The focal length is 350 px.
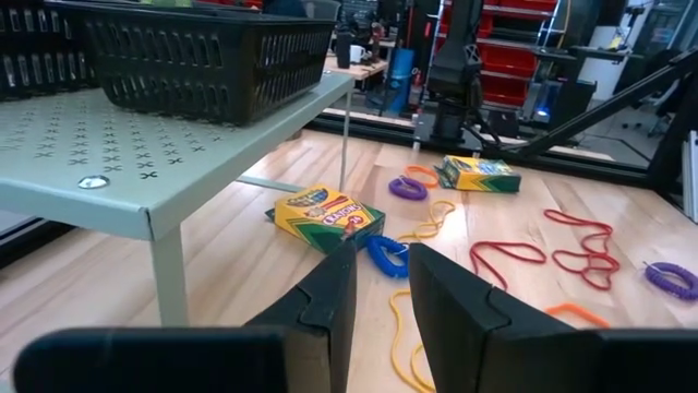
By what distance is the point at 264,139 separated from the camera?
0.191 m

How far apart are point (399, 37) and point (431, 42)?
1.186ft

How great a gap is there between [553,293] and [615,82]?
3.859 metres

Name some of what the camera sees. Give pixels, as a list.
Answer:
- blue band (387, 257)

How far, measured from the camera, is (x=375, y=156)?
603 millimetres

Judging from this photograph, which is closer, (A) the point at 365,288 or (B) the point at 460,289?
(B) the point at 460,289

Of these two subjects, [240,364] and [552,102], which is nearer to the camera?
[240,364]

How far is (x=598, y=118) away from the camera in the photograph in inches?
22.70

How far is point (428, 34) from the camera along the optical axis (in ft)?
11.808

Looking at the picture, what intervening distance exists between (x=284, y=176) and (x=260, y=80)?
0.303 m

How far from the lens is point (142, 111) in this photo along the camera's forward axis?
0.205 metres

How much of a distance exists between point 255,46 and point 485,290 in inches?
6.58

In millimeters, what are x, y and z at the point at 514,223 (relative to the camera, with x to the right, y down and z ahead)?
(205, 29, 445)

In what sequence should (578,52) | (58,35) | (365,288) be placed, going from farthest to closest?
1. (578,52)
2. (365,288)
3. (58,35)

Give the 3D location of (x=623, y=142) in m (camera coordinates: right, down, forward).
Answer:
(2.485, -0.526, 3.203)

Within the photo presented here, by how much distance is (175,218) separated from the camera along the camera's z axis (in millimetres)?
125

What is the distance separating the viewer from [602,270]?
1.226 feet

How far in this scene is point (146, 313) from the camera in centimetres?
26.3
